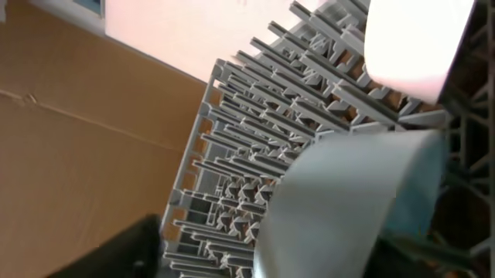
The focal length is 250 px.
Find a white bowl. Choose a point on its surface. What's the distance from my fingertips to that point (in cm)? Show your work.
Where the fingertips would meet: at (246, 228), depth: about 9.5 cm
White bowl: at (409, 38), depth: about 13.5 cm
Ahead = object depth - fingertip depth = 13.5 - 9.5 = 4.0 cm
Right of the fingertips: about 8.8 cm
Down from the fingertips: about -8.9 cm
Total distance = sqrt(ahead^2 + right^2 + down^2) = sqrt(4.0^2 + 8.8^2 + (-8.9)^2) = 13.1 cm
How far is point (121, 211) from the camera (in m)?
0.614
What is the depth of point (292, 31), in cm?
43.8
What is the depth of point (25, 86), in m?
0.545
